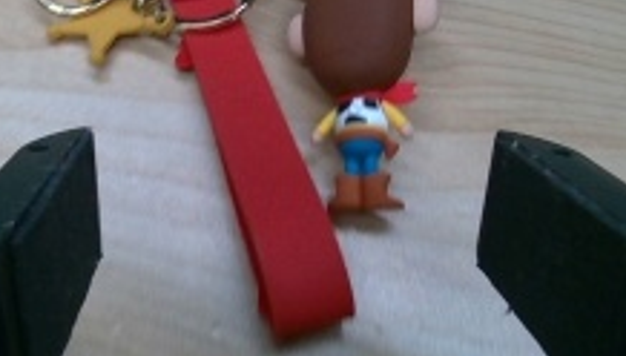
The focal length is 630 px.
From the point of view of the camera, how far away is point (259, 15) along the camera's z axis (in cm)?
16.9

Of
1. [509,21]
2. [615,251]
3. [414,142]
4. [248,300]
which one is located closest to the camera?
[615,251]

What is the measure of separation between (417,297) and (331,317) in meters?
0.023

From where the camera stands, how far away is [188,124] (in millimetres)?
149

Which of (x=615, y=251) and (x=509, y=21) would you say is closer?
(x=615, y=251)

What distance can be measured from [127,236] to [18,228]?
66 millimetres

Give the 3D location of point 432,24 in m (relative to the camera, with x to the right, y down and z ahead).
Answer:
(0.031, -0.041, 0.168)

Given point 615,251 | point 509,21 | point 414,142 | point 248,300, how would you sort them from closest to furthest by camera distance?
point 615,251 < point 248,300 < point 414,142 < point 509,21

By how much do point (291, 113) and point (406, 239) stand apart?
41 mm

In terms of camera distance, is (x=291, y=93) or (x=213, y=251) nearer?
(x=213, y=251)

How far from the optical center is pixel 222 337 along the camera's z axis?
0.126 m

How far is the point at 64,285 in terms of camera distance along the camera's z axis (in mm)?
81

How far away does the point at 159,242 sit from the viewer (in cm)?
13.4

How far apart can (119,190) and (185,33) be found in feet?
0.148

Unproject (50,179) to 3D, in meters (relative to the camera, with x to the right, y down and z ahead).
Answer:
(-0.035, 0.000, 0.079)

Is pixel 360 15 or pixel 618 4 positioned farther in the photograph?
pixel 618 4

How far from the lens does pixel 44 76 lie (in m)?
0.149

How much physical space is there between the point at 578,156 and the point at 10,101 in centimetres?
12.4

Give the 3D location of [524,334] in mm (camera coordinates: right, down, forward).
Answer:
(43, 32, 137)

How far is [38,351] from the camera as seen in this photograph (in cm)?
7.0

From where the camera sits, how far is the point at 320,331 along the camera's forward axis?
13.0 centimetres

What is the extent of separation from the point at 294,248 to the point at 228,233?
0.019m

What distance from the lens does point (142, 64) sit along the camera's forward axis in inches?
6.11
